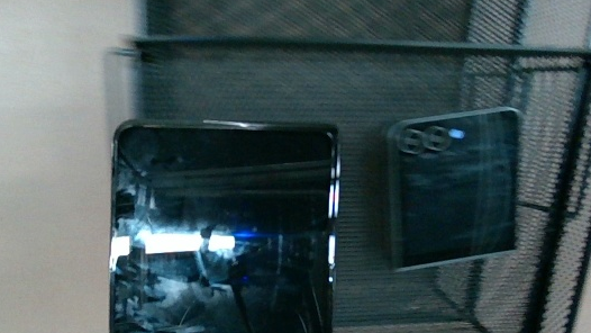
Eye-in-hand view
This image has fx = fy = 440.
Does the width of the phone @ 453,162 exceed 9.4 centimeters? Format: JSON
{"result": false}
